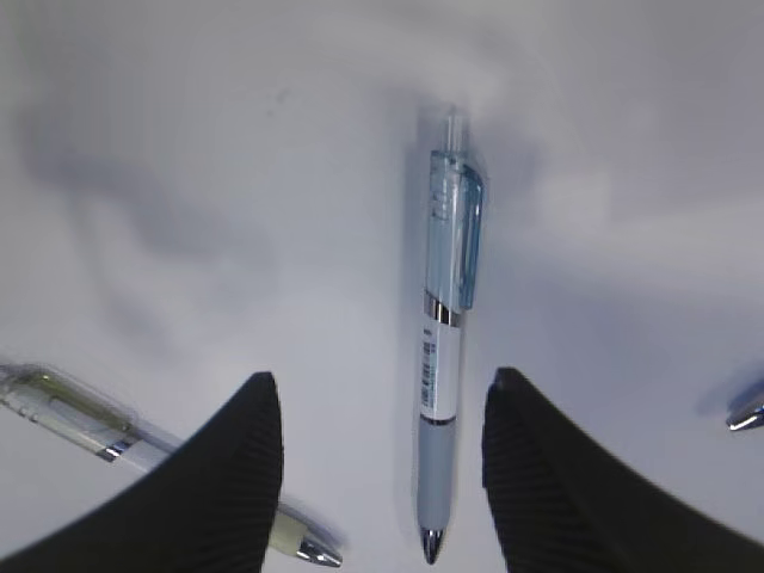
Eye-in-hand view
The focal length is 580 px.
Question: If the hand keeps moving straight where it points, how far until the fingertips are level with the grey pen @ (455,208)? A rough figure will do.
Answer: 6 centimeters

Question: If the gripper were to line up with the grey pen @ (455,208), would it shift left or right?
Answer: right

